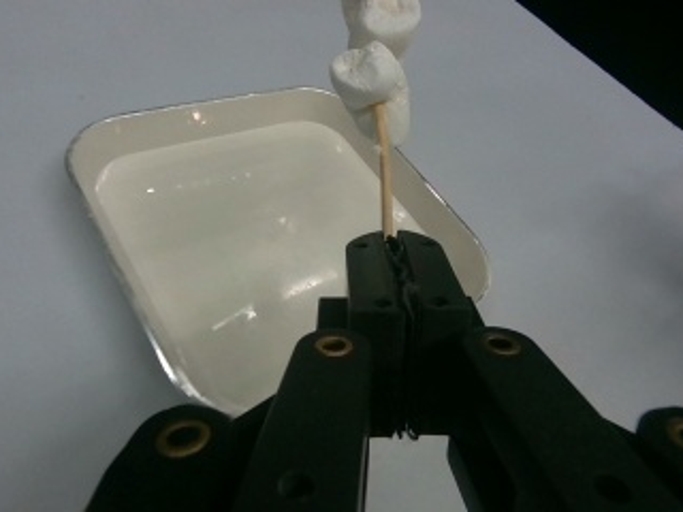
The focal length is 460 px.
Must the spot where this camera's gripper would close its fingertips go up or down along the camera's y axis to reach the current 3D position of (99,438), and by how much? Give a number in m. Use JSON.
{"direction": "down", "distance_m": 0.050}

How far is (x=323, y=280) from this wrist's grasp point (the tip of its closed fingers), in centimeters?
9.4

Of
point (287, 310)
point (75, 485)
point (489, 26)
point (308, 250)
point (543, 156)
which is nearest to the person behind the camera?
point (75, 485)

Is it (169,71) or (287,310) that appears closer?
(287,310)

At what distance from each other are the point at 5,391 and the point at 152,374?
0.04m

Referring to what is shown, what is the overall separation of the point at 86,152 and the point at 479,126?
241 millimetres

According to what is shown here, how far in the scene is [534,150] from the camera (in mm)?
320

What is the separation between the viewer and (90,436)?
0.481ft

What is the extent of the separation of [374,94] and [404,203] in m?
0.13

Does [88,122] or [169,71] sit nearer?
[88,122]

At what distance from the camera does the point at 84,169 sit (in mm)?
192

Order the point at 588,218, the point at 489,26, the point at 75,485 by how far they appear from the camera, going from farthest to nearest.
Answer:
the point at 489,26, the point at 588,218, the point at 75,485

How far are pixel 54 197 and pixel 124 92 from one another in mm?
78

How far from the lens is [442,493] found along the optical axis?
167 millimetres

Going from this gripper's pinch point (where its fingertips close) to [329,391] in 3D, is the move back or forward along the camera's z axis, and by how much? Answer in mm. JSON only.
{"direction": "back", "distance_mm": 51}

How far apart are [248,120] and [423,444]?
178 millimetres

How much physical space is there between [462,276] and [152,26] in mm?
236

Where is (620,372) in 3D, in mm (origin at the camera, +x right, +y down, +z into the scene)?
(137, 57, 225)

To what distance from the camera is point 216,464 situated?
0.05 meters

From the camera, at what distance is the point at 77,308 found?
169 mm

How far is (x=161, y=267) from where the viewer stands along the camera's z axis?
187 mm

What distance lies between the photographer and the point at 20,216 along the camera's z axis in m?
0.18

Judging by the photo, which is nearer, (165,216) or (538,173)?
(165,216)

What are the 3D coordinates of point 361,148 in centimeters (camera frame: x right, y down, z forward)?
(1.1, -6.0, 25.9)

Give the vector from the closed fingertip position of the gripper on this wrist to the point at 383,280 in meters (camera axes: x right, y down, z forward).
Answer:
(-0.003, -0.003, -0.025)

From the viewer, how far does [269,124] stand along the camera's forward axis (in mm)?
253

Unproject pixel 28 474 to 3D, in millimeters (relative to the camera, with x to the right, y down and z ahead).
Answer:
(-92, 65, 136)
